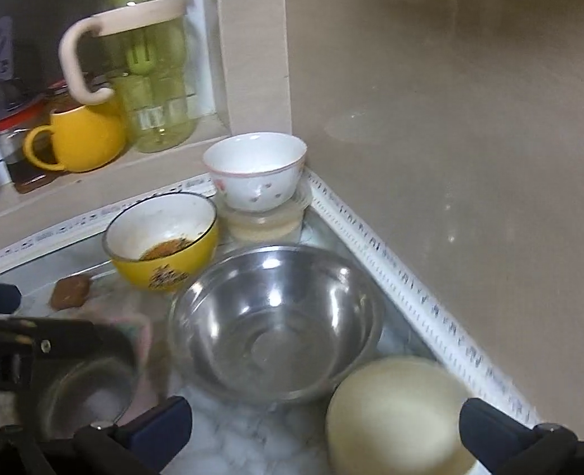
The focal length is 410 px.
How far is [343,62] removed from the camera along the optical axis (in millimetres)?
355

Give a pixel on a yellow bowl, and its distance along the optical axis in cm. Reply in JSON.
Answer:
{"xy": [161, 241], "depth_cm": 49.8}

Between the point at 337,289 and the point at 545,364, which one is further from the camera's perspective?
the point at 337,289

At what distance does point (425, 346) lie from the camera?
0.321 meters

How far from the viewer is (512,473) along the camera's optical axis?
0.060 meters

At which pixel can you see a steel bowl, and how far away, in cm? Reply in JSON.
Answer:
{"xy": [275, 317], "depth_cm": 41.2}

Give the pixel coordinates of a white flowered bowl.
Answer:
(255, 169)

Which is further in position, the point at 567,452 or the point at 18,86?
the point at 18,86

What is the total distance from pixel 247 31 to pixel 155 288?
0.303 meters

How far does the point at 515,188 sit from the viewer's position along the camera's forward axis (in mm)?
209

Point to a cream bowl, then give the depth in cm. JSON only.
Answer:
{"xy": [400, 426], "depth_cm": 30.2}

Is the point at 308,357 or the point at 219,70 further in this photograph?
the point at 219,70

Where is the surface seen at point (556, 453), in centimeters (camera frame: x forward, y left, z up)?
(6.4, -5.4, -4.2)

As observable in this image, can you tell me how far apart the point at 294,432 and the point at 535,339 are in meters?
0.200

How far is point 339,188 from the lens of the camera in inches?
17.48

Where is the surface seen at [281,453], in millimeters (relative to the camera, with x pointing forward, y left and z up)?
(295, 11, -167)

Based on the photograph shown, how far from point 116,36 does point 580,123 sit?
438 mm

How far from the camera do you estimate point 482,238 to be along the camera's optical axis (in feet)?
0.820

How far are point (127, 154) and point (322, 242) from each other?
26.8 cm

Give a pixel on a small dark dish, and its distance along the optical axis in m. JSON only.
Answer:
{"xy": [84, 390], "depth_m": 0.311}

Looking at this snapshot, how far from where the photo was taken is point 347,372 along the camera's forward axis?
0.961 ft

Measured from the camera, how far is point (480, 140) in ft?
0.741
